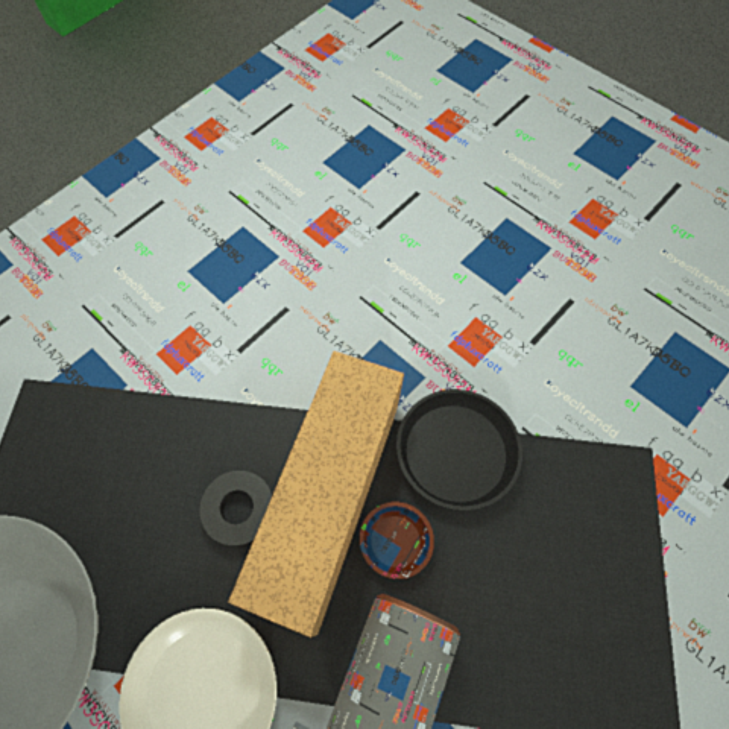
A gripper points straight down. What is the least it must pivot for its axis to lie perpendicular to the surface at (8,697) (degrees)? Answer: 0
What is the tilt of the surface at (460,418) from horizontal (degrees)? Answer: 0
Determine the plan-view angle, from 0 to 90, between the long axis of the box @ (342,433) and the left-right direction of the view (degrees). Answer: 71
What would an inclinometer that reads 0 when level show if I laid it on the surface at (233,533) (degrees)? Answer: 0
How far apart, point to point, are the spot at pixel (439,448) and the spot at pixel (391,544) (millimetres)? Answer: 105
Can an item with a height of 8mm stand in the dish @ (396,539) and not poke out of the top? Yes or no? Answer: yes
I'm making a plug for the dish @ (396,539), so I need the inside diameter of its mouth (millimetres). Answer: 60
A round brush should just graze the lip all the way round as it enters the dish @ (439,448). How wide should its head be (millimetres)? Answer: 112
